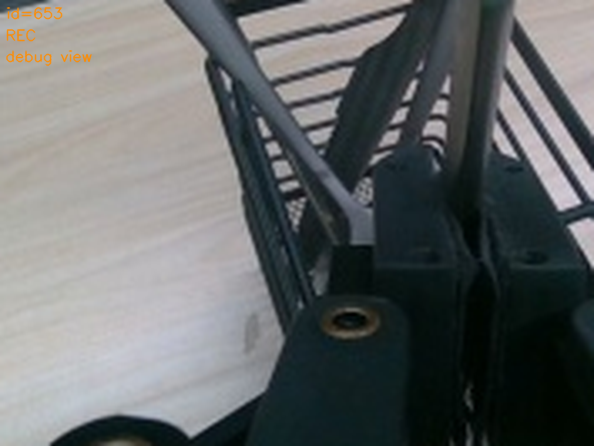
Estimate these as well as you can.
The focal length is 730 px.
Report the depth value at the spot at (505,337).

Looks like 8.0 centimeters.

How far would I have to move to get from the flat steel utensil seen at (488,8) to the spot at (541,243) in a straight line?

Best guess: 2.8 centimeters.

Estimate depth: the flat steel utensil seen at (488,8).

Estimated at 7.4 centimeters.

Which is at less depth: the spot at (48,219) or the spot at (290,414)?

Closer: the spot at (290,414)

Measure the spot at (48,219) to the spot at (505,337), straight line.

roughly 27.7 centimeters

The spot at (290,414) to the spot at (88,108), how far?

They're about 31.7 centimeters apart.

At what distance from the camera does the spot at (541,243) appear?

About 8.3 centimeters from the camera.

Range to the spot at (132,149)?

The camera is 34.1 centimeters from the spot at (132,149).

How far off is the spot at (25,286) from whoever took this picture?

Depth: 30.9 centimeters.

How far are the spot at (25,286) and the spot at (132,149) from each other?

That's roughly 7.5 centimeters.

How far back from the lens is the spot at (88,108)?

About 35.6 centimeters from the camera.

